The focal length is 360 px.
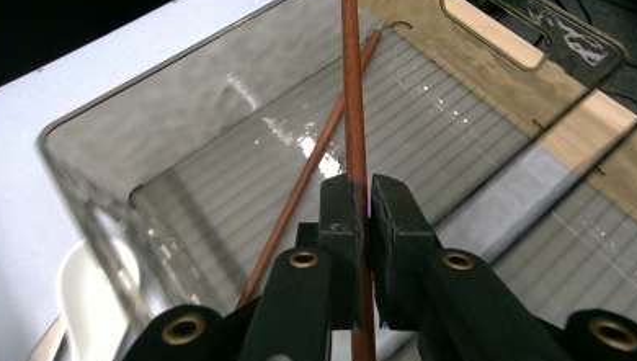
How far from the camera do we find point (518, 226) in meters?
0.214

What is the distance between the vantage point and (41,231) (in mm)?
233

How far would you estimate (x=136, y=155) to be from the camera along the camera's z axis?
22.2cm

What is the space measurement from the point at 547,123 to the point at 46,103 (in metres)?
0.372

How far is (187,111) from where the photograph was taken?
222mm

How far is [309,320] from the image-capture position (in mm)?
53

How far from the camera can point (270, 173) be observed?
0.786 feet

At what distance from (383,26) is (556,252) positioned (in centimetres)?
20.6

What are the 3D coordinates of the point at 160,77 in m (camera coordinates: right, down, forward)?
(-0.085, -0.056, 0.193)

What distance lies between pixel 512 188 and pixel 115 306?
24.9cm

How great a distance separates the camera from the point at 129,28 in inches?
12.20

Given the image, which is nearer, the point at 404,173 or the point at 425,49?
the point at 404,173

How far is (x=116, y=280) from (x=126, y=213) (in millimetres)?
82

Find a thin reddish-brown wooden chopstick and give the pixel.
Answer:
[355, 85]

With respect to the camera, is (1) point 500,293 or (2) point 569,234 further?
(2) point 569,234

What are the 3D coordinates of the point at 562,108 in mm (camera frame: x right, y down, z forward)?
(157, -46, 224)

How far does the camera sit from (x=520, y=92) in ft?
0.787
